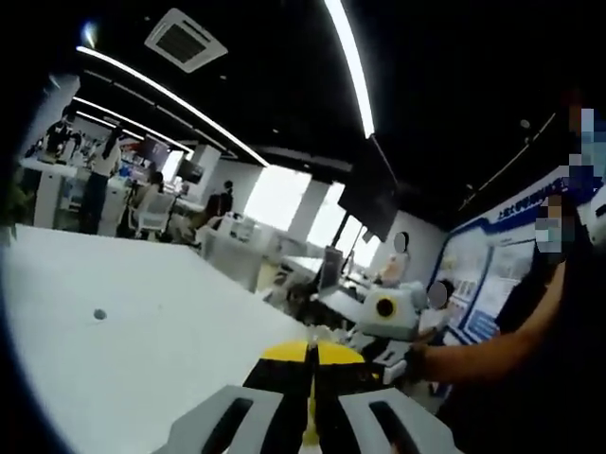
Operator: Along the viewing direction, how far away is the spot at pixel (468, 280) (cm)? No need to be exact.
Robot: 212 cm
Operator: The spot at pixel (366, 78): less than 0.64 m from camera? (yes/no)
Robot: no
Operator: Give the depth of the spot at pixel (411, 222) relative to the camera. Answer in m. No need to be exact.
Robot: 4.21 m
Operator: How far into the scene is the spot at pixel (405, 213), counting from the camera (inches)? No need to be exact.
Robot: 168 in
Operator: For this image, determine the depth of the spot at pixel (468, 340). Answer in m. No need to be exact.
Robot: 1.46 m
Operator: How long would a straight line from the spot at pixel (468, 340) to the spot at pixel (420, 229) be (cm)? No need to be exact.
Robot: 310 cm
